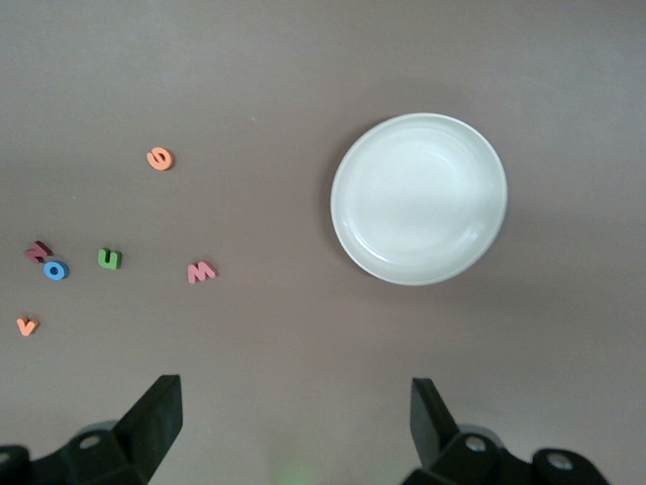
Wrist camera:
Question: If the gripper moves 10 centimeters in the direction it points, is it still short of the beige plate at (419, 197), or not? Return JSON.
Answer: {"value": true}

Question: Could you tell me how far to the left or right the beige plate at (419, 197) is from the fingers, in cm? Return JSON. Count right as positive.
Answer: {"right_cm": 12.4}

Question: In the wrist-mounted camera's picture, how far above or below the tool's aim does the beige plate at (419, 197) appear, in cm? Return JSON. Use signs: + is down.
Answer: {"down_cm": -7.9}

